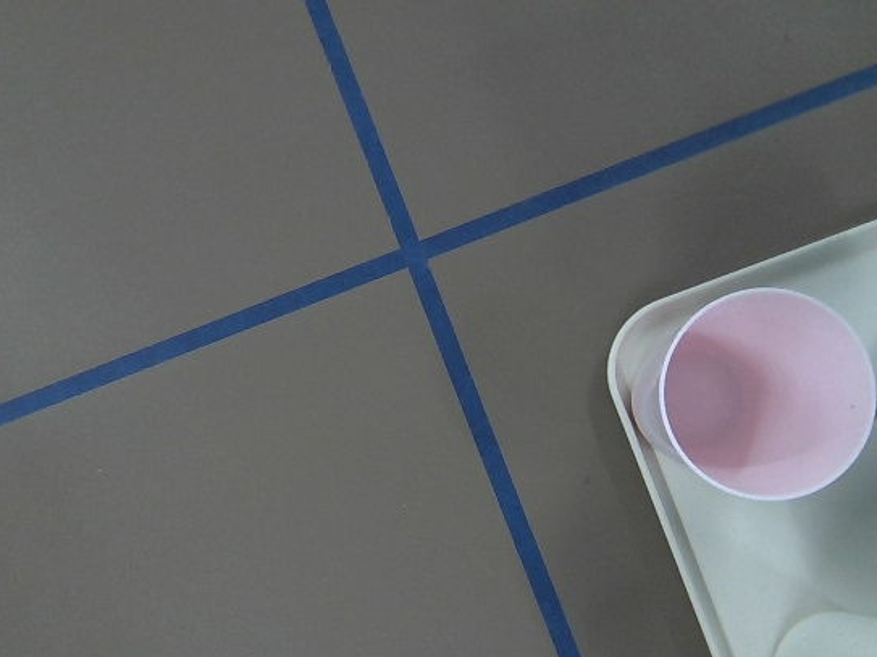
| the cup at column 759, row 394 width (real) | 3.7 inches. |
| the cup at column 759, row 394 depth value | 13.3 inches. |
